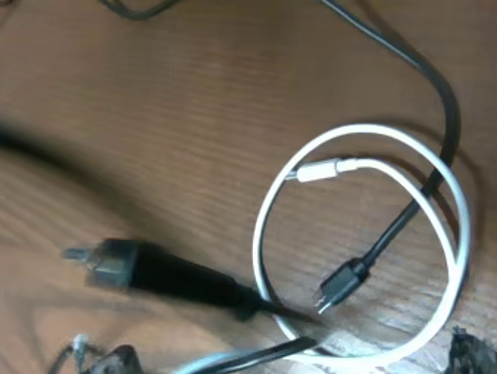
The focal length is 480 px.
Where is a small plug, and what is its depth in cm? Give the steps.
Position in the image: (343, 281)
Edges: (316, 305), (364, 264)
Span in the image = √((364 - 316)² + (305 - 264)²) = 63 px
Real span ≈ 2.6 cm
Depth = focal length × real span / span in the image = 480 × 2.6 / 63 = 19.8 cm
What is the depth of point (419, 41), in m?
0.18
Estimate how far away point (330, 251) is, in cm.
19.5
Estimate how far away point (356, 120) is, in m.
0.19
